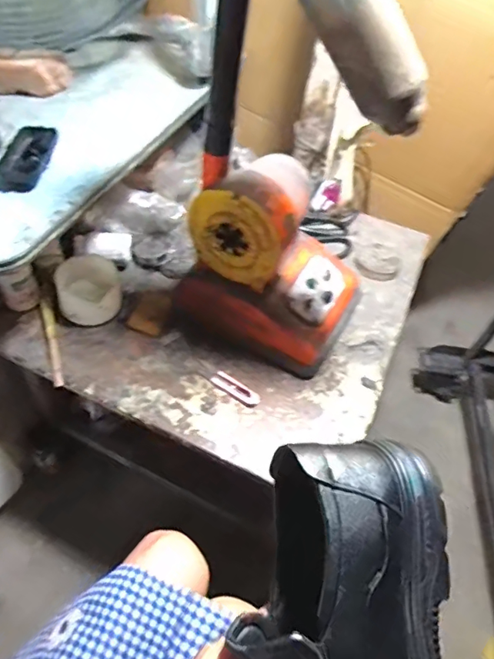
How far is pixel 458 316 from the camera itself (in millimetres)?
1260

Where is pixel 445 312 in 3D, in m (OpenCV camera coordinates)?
(0.507, -0.044, 1.272)

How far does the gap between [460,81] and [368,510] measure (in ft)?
2.446

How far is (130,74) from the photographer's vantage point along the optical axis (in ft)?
2.613

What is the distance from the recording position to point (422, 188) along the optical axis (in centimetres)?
92.3

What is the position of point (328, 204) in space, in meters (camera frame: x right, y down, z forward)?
(0.144, -0.226, 0.875)

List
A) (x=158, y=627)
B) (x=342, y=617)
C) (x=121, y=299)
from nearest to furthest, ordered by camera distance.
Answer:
(x=342, y=617) < (x=158, y=627) < (x=121, y=299)

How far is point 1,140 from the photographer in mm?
625

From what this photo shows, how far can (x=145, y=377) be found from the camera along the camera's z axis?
0.652 metres

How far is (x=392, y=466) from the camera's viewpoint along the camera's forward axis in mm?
319

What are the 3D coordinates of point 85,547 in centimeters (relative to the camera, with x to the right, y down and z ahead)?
(-32.4, 43.7, 94.4)

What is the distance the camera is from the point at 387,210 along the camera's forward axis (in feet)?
3.188

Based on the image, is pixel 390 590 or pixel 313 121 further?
pixel 313 121

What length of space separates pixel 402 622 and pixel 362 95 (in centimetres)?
41.0

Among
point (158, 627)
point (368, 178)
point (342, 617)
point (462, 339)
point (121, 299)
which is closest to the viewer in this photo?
point (342, 617)

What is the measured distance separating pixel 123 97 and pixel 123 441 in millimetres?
615

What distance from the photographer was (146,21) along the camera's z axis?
2.777 feet

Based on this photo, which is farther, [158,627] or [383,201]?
[383,201]

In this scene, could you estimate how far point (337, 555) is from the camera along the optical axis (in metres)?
0.284

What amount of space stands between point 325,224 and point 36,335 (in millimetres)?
531

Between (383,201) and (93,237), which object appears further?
(383,201)

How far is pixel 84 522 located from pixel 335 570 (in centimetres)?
81.4

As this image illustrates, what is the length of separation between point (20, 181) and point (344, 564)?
53.3cm
